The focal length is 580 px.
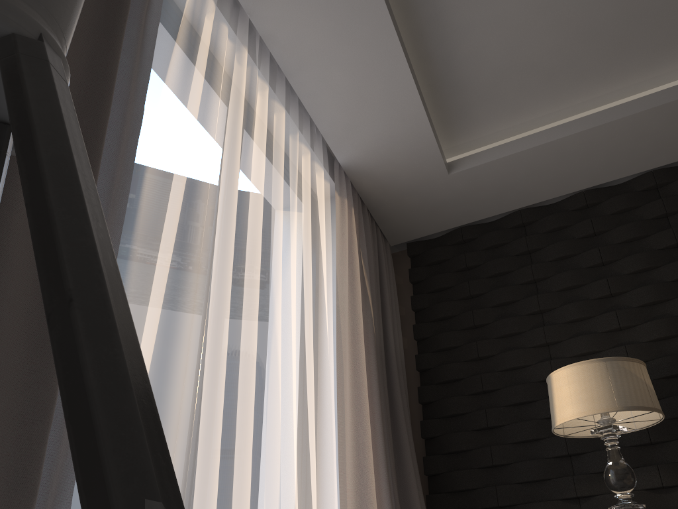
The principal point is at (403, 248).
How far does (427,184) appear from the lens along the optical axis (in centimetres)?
342

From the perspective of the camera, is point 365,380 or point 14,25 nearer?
point 14,25

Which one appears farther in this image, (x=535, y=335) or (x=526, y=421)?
(x=535, y=335)

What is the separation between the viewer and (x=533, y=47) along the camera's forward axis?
9.25ft

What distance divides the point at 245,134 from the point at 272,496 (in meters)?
1.27

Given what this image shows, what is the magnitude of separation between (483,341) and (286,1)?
2097mm

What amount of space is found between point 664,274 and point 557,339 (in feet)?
2.20

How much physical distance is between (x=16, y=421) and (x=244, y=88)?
5.12 ft

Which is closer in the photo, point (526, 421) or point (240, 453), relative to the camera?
point (240, 453)

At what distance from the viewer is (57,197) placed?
262 millimetres

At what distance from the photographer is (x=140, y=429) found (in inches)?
8.4

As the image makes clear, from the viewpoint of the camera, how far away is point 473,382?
131 inches

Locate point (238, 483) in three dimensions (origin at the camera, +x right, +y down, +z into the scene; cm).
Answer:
(-47, 66, 164)

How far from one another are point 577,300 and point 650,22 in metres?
1.48

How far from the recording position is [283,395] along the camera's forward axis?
6.92ft

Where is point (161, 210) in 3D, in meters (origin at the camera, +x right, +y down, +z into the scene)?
(-0.65, -0.10, 1.57)

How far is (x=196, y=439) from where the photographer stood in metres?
1.53

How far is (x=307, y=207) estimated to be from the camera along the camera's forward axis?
2.65 m

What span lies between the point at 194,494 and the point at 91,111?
951 mm

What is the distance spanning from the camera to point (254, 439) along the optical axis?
187 cm

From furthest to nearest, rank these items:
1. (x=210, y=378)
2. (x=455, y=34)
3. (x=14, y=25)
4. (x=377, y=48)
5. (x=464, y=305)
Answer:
1. (x=464, y=305)
2. (x=455, y=34)
3. (x=377, y=48)
4. (x=210, y=378)
5. (x=14, y=25)

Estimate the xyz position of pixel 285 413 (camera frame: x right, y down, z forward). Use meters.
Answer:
(-0.42, 0.59, 2.08)

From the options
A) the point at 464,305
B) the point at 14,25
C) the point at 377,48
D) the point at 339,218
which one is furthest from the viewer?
the point at 464,305
